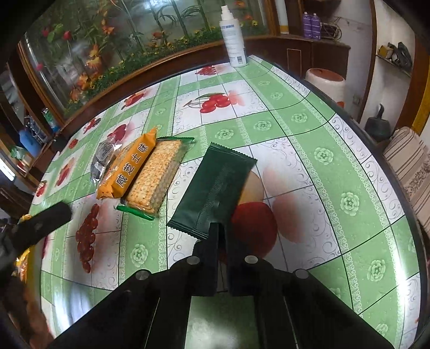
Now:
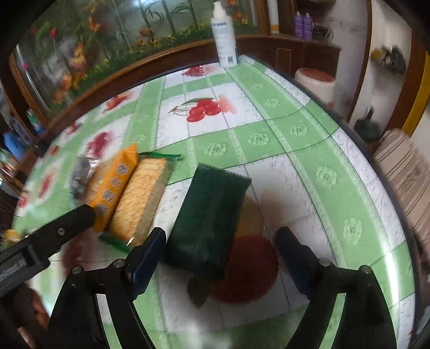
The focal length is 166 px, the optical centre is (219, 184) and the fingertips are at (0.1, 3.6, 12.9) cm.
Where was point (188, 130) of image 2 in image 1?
[201, 119]
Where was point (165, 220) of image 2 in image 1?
[178, 191]
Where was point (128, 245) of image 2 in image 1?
[143, 211]
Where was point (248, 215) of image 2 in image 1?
[250, 186]
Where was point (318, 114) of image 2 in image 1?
[317, 104]
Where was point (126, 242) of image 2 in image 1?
[141, 208]
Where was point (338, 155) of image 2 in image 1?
[334, 138]
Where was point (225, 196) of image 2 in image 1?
[230, 168]
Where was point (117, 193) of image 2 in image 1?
[137, 167]
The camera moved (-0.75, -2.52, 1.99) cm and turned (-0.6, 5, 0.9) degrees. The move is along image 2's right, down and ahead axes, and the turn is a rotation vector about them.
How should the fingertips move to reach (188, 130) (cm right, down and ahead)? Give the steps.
Match in image 1: (201, 119)
Lens distortion: too large to triangulate
Depth ≈ 19.6 cm
Right of the camera ≈ -3.8 cm
Down from the camera ≈ -6.8 cm
Offset = (right, down, depth) - fingertips = (-3.8, -6.8, 19.6) - (0.1, 3.6, 12.9) = (-3.9, -10.4, 6.7) cm
Between the fingers? no
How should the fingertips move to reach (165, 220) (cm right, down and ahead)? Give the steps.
Match in image 1: (178, 191)
Lens distortion: small
Without the rotation = (178, 191) rotated by (0.6, -5, -0.9) degrees = (162, 190)
Shift in y = 190 - 220 = -30 px
Pixels from centre = 190 - 184 = 6 px
Depth = (focal length × move down - pixels from centre × move ahead) / shift = (166 × (-2.52) - 6 × 1.99) / (-30) = (-418.32 - 11.94) / (-30) = -430.26 / (-30) = 14.3 cm
Right of the camera ≈ -4.9 cm
Down from the camera ≈ 3.3 cm
Offset = (right, down, depth) - fingertips = (-4.9, 3.3, 14.3) - (0.1, 3.6, 12.9) = (-5.0, -0.3, 1.4) cm
Between the fingers? maybe
